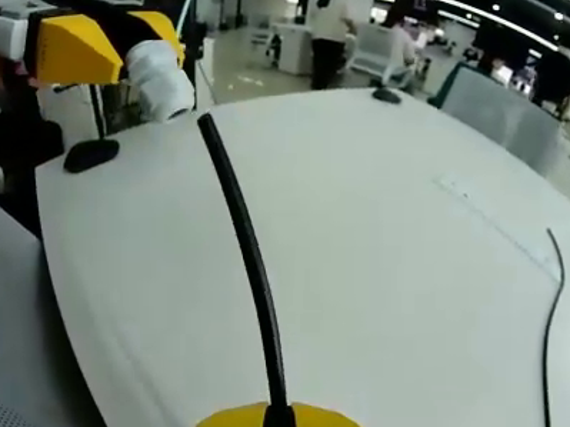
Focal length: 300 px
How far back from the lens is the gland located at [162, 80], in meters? 0.091 m
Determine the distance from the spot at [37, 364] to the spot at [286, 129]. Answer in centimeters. 54.1 cm
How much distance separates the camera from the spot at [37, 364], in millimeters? 170 mm
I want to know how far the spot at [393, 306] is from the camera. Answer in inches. 10.9 in
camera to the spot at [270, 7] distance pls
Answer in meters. 4.553 m
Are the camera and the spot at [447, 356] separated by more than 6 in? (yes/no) yes
